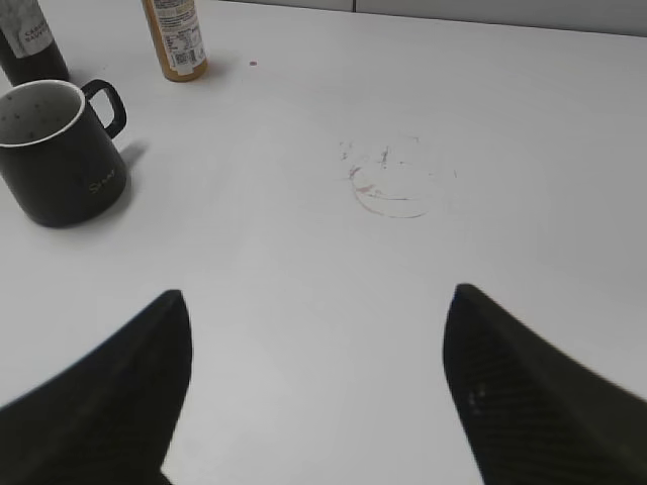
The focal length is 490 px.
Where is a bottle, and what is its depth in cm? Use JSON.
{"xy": [172, 19], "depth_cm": 49.4}
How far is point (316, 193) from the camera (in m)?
0.435
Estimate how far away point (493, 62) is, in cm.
55.9
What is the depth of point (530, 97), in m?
0.518
